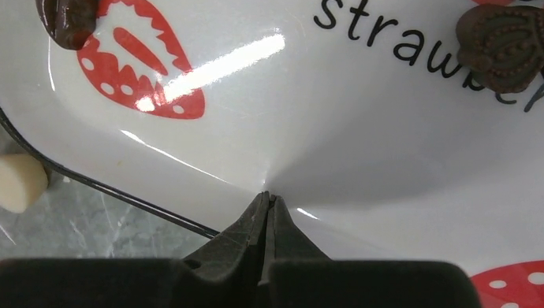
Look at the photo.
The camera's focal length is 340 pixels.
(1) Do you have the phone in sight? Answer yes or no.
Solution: No.
(2) Find the depth of the point at <96, 57>. No need to be exact.
Solution: Approximately 0.15 m.
(3) How far away from the viewer does the white strawberry-print tray at <383, 128> sit? No need to be exact. Answer "absent" if you can't see it.
Solution: Approximately 0.13 m.
